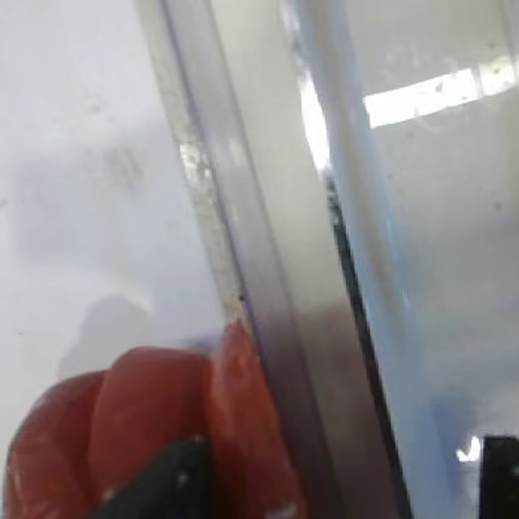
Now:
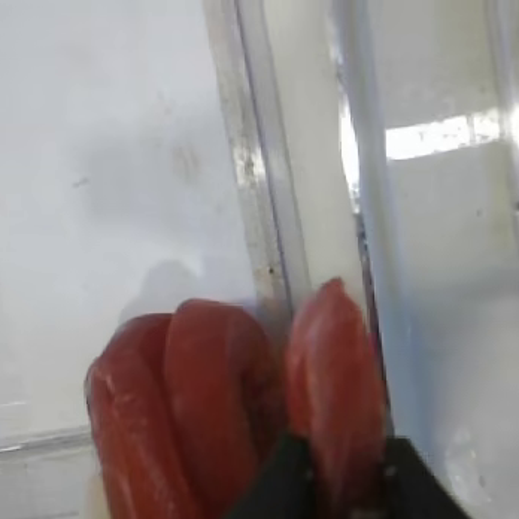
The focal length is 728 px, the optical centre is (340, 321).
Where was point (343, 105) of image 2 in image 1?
[305, 81]
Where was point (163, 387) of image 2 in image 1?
[89, 480]
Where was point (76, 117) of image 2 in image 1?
out of view
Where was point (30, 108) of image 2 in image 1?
out of view
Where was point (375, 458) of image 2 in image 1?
on the gripper
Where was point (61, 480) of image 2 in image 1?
out of view
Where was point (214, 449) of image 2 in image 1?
out of view
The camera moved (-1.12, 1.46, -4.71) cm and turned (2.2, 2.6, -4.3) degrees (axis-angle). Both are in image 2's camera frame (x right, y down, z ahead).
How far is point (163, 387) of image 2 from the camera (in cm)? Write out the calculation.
Same point in image 1: (89, 480)
Lens distortion: small
Without the rotation = (89, 480) rotated by (-2.2, -2.6, 4.3) degrees = (36, 491)
Parallax in x = 36 - 163 = -127 px
Pixels from centre = 36 - 340 = -304 px
Depth = (focal length * move right - pixels from centre * move ahead) / parallax = (728 * (-1.12) - (-304) * (-4.71)) / (-127) = (-815.36 - 1431.84) / (-127) = -2247.2 / (-127) = 17.7 cm
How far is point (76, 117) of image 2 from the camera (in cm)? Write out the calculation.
Same point in image 1: out of view, so can't triangulate
Depth ≈ 22.4 cm
